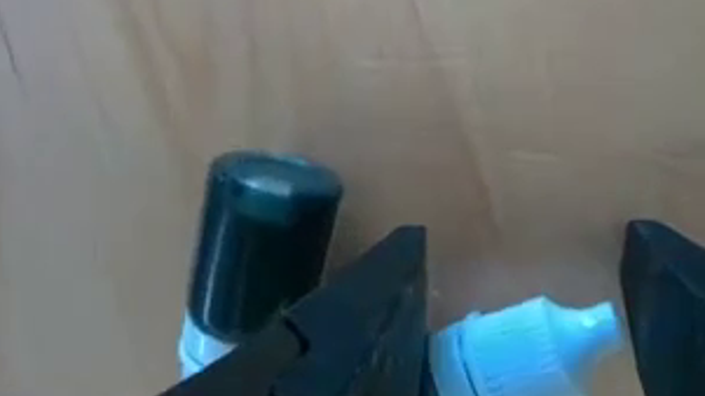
(1) At what distance from the camera does the dark bottle @ (254, 235) appear?
Solution: 4.1 in
(2) At what distance from the camera does the spot at pixel (87, 284) appear?
Solution: 5.3 in
(3) At what distance from the camera does the spot at pixel (385, 132) appear?
Solution: 4.5 in
(4) At what distance from the camera does the spot at pixel (408, 167) appear?
Solution: 4.5 in
(5) At what distance from the camera does the spot at pixel (500, 249) appear?
Solution: 4.5 in
